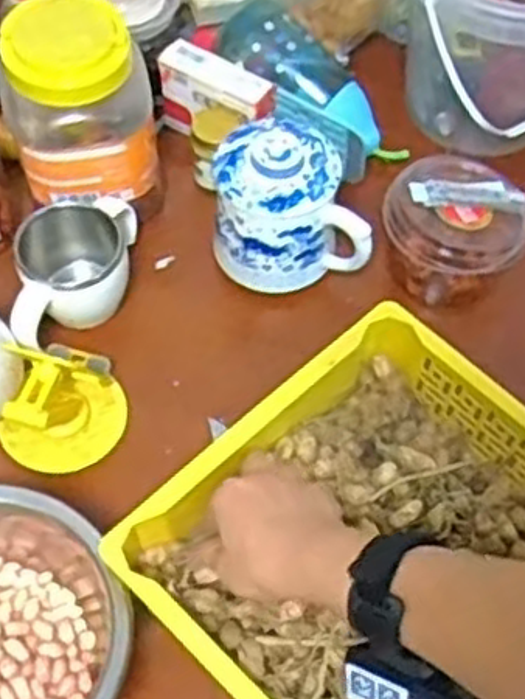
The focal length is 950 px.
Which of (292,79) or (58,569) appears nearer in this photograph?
(58,569)

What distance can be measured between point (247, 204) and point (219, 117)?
13.4 centimetres

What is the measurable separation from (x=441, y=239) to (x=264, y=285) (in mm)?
149

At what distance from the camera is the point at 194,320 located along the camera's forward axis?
2.633 feet

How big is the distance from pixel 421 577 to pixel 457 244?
0.39 meters

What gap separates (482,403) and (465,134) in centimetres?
32.1

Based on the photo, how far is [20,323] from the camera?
0.73m

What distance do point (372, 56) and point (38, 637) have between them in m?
0.66

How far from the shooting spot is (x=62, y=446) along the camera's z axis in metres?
0.73

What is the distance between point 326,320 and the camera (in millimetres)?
809

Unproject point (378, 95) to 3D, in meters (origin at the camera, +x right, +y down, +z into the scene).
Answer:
(0.118, -0.258, 0.978)

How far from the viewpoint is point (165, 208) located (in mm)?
858

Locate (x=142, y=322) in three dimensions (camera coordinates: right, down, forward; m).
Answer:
(-0.101, -0.023, 0.811)

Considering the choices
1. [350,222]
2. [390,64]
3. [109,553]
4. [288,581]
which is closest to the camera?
[288,581]

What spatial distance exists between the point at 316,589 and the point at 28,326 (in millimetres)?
337

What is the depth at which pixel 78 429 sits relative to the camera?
2.429 ft

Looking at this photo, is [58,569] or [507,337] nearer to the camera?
[58,569]

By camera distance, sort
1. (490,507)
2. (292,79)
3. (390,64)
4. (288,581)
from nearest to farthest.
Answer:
1. (288,581)
2. (490,507)
3. (292,79)
4. (390,64)

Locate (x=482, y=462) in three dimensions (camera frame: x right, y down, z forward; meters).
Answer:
(0.158, 0.081, 0.673)

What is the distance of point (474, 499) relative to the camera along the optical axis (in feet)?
2.14

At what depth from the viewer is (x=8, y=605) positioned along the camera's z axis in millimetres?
651

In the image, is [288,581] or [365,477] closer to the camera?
[288,581]

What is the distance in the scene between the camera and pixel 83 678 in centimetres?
62.8
